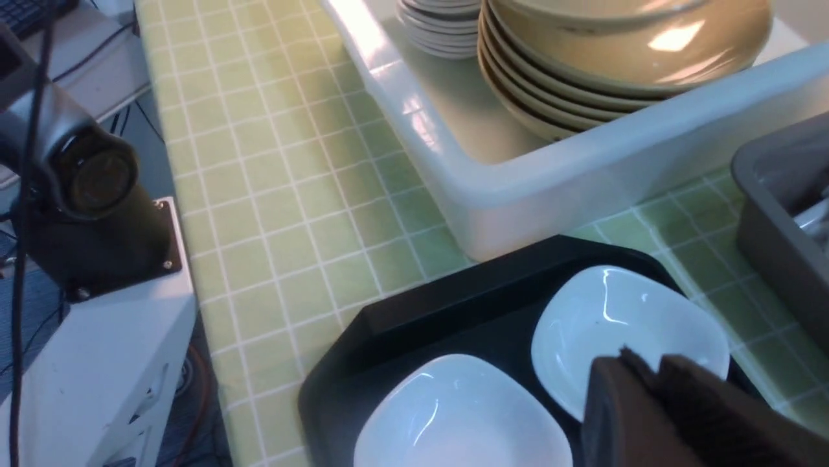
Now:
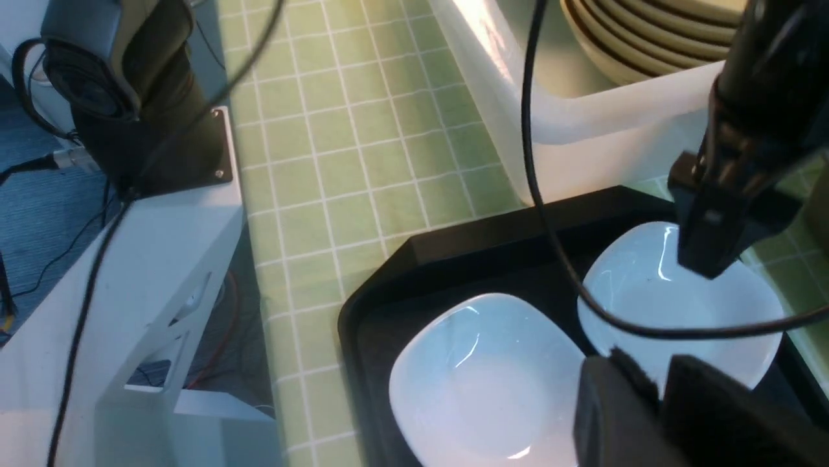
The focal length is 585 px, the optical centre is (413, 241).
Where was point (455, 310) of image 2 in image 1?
[413, 377]
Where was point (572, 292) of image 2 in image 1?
[525, 345]
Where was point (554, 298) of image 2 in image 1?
[508, 352]
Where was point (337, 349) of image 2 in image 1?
[300, 430]
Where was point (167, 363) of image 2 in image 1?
[132, 460]
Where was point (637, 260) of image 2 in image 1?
[583, 306]
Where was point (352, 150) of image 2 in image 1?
[300, 227]
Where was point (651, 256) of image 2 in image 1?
[595, 300]
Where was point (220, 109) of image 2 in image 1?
[165, 200]
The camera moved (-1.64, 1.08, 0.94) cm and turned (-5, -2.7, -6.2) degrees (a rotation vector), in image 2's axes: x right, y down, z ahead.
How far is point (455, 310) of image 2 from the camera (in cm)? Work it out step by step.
Same point in image 1: (413, 377)
Lens distortion: small
Without the rotation = (413, 377) rotated by (5, 2.7, 6.2) degrees = (429, 325)
Parallax in x = 429 - 455 = -26 px
Pixels from centre = 429 - 413 = 16 px
Depth = (focal length * move right - pixels from centre * move ahead) / parallax = (585 * (-1.64) - 16 * 0.94) / (-26) = (-959.4 - 15.04) / (-26) = -974.44 / (-26) = 37.5 cm
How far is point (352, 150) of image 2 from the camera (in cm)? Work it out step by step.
Same point in image 1: (300, 227)
Lens distortion: small
Without the rotation = (300, 227) rotated by (5, 2.7, 6.2) degrees = (333, 165)
Parallax in x = 333 - 352 = -19 px
Pixels from centre = 333 - 413 = -80 px
Depth = (focal length * move right - pixels from centre * move ahead) / parallax = (585 * (-1.64) - (-80) * 0.94) / (-19) = (-959.4 - (-75.2)) / (-19) = -884.2 / (-19) = 46.5 cm
